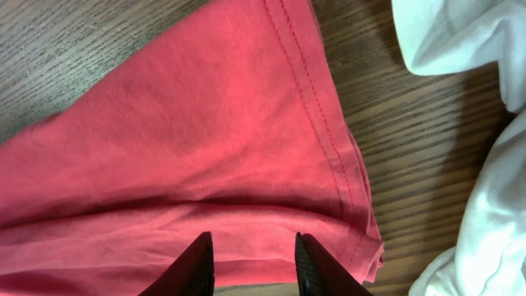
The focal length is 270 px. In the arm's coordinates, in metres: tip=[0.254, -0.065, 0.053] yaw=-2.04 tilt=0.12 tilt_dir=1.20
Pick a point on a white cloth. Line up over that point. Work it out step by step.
White cloth: at (460, 49)
Where the gripper would land: (273, 166)
Gap right in the image ≈ 0.074 m
Gap up in the image ≈ 0.062 m
Image right, in the arm's axes = (cos(yaw), sin(yaw)) = (cos(-2.04), sin(-2.04)) = (-0.452, -0.892)
Image up, in the arm's axes = (-sin(yaw), cos(yaw)) = (0.892, -0.452)
Move = gap right × image right + gap up × image up = 0.074 × (-0.452, -0.892) + 0.062 × (0.892, -0.452) = (0.022, -0.094) m
Target = tip + move = (0.254, -0.065) + (0.022, -0.094) = (0.276, -0.159) m
Distance to move = √(0.022² + (-0.094)²) = 0.097 m
Lined up already (within 0.02 m)? 0.097 ≥ 0.02, so no
